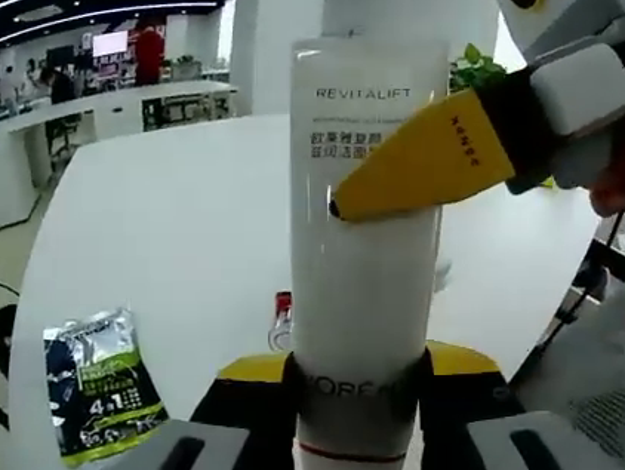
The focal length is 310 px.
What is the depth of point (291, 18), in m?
2.545
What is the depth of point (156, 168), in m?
0.617
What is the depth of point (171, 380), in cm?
20.5
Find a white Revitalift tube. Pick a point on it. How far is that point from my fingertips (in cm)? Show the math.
Where the fingertips would meet: at (347, 325), depth ≈ 12.4 cm
White Revitalift tube: at (363, 277), depth ≈ 8.1 cm
Ahead = object depth − fingertip depth = 8.1 − 12.4 = -4.3 cm
Right of the fingertips ≈ 0.5 cm
Down from the fingertips ≈ -3.1 cm
Straight-line distance = √(ahead² + right² + down²) = √((-4.3)² + 0.5² + (-3.1)²) = 5.3 cm
